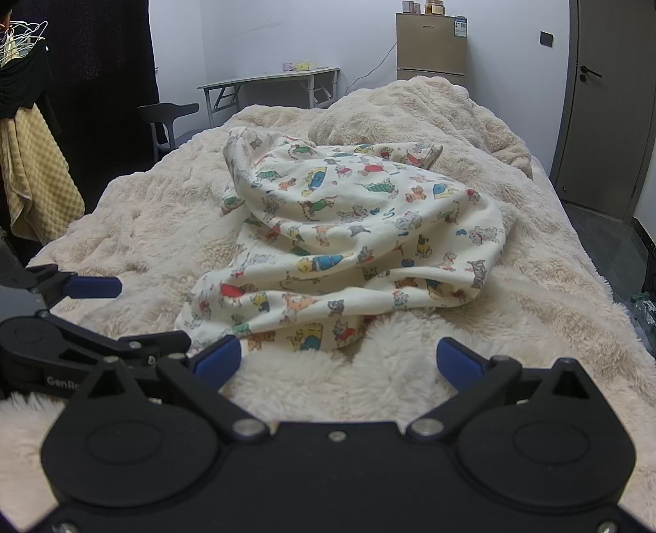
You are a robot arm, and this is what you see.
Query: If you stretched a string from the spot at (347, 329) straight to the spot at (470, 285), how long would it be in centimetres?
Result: 6.7 cm
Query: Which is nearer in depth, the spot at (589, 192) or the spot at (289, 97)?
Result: the spot at (589, 192)
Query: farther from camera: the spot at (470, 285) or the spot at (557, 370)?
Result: the spot at (470, 285)
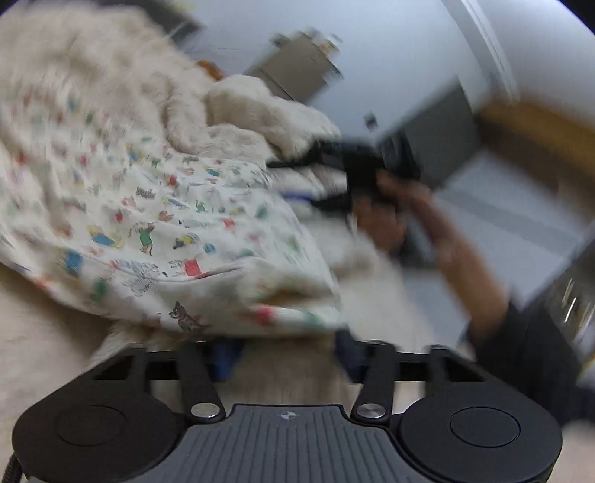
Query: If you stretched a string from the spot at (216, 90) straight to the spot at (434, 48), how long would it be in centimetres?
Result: 208.4 cm
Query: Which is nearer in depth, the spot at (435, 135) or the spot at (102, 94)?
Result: the spot at (102, 94)
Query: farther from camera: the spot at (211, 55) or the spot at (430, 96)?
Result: the spot at (430, 96)
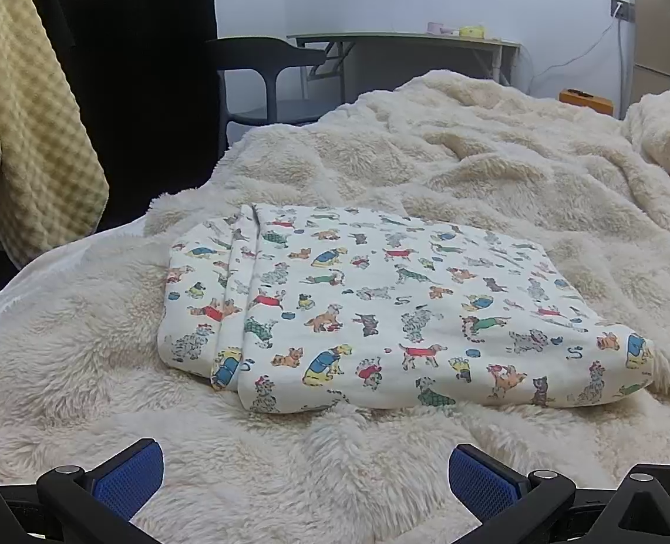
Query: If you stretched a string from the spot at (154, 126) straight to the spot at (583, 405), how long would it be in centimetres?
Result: 161.7 cm
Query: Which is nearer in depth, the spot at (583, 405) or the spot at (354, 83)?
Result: the spot at (583, 405)
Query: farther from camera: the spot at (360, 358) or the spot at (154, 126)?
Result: the spot at (154, 126)
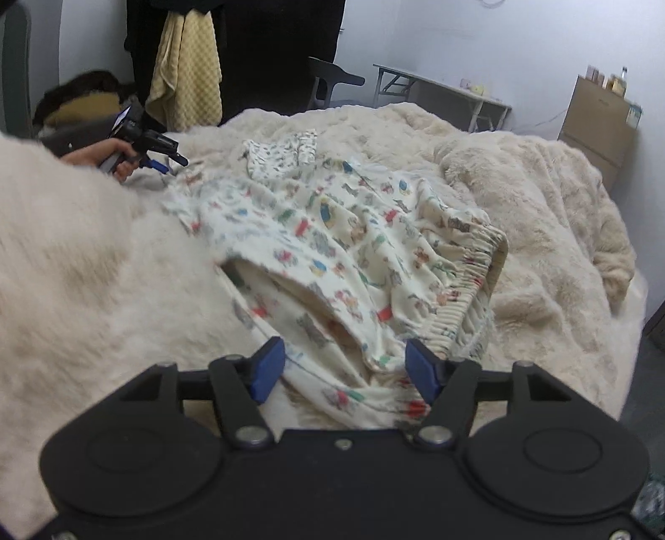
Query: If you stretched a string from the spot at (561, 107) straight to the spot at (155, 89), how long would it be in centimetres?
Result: 218.2 cm
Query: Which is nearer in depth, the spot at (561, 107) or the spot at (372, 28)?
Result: the spot at (561, 107)
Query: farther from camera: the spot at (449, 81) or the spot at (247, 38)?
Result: the spot at (449, 81)
